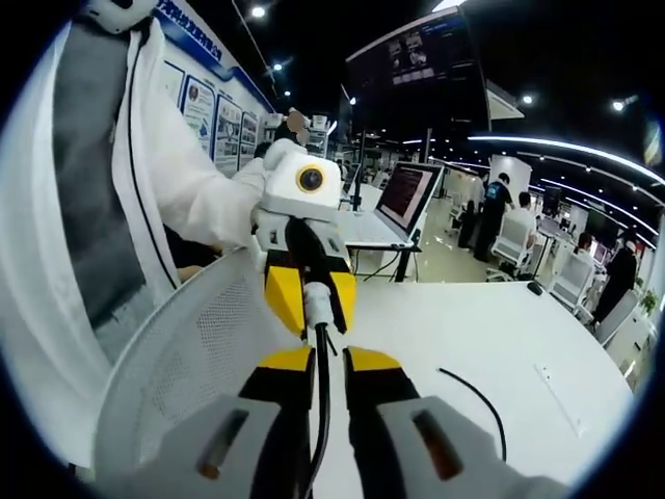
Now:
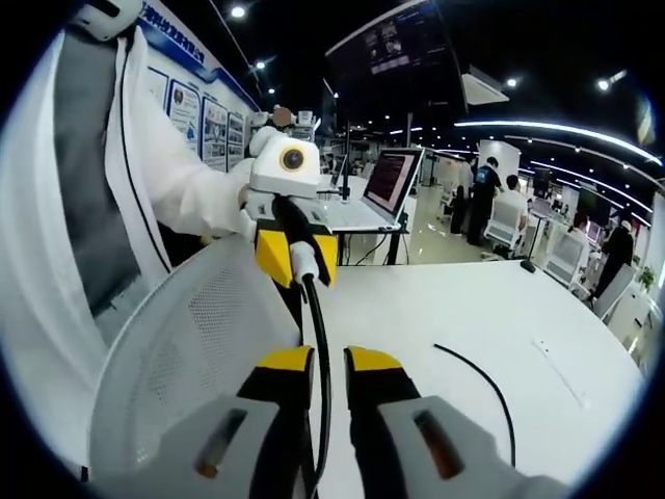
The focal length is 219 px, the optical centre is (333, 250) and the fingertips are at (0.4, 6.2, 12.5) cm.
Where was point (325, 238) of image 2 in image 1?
[343, 276]
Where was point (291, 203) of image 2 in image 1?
[307, 227]
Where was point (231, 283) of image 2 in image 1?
[237, 297]
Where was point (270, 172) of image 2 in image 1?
[285, 192]
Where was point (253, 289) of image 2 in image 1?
[260, 304]
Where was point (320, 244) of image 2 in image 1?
[337, 284]
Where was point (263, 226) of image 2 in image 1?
[274, 260]
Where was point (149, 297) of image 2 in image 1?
[154, 314]
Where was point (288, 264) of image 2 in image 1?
[300, 309]
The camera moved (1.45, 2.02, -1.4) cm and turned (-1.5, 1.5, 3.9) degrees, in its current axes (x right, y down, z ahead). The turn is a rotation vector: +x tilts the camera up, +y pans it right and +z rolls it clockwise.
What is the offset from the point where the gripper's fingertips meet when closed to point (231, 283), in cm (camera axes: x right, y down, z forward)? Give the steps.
Match in image 1: (237, 297)
Lens distortion: too large to triangulate
Depth by eye ≈ 27.3 cm
Right of the camera ≈ -13.9 cm
Down from the camera ≈ 4.5 cm
From the fingertips = (right, down, depth) − fingertips = (-13.9, 4.5, 27.3) − (0.4, 6.2, 12.5) = (-14.3, -1.7, 14.8) cm
Would closing now pinch that exact spot? no
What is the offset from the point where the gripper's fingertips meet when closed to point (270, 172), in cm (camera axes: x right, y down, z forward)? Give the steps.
Match in image 1: (285, 192)
Lens distortion: too large to triangulate
Depth by eye ≈ 20.9 cm
Right of the camera ≈ -6.4 cm
Down from the camera ≈ -8.0 cm
From the fingertips = (right, down, depth) − fingertips = (-6.4, -8.0, 20.9) − (0.4, 6.2, 12.5) = (-6.8, -14.2, 8.4) cm
Would closing now pinch that exact spot? no
